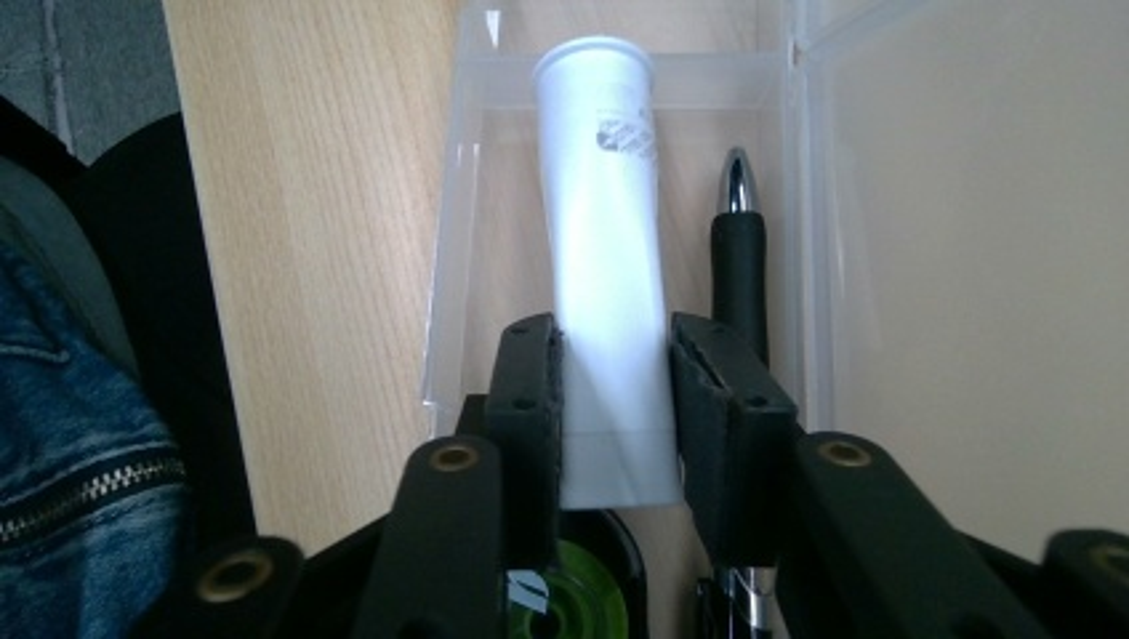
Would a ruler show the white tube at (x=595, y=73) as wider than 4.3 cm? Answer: no
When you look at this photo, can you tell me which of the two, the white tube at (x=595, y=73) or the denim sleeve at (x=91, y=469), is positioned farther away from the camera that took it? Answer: the denim sleeve
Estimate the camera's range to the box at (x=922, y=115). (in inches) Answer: approx. 5.2 in
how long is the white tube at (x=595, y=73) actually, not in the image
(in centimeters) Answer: approx. 7.8 cm
